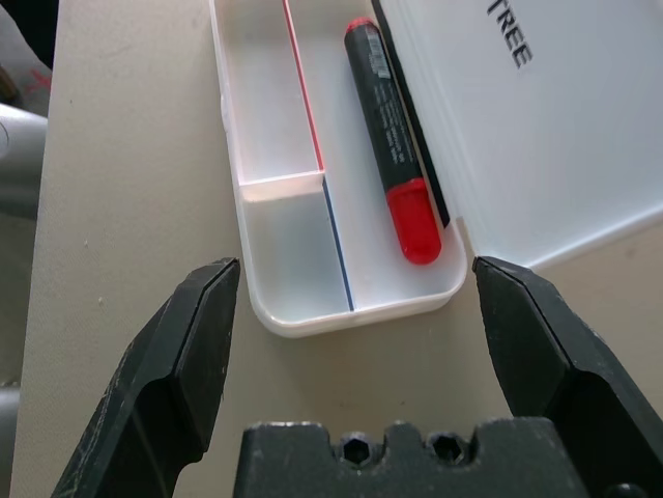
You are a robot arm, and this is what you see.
Teleop here, how wide is the red cap so I can set the jaws in m?
=> Maybe 0.016 m.
Along whichever side is longest, how long is the red cap in m?
=> around 0.035 m
